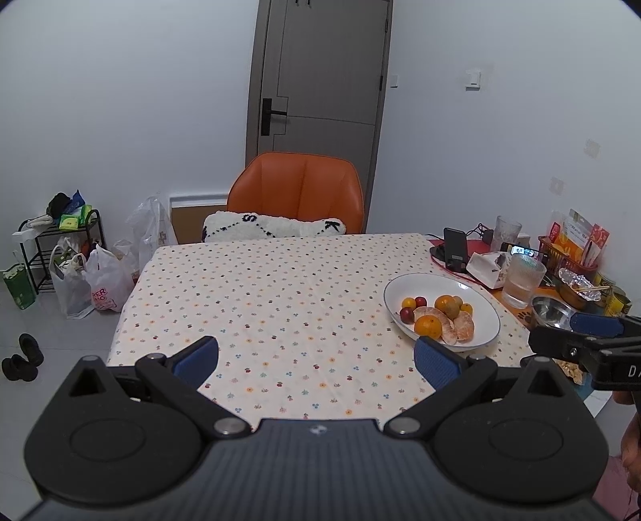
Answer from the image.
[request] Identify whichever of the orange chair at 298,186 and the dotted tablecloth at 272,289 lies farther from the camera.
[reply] orange chair
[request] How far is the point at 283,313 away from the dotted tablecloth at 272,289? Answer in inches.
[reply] 2.9
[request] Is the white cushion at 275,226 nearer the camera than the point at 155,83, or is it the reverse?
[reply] white cushion at 275,226
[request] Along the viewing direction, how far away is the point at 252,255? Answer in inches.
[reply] 25.0
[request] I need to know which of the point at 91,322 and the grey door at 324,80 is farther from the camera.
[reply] grey door at 324,80
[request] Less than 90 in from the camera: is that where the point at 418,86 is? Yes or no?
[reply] yes
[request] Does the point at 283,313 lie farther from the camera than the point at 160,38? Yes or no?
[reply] no
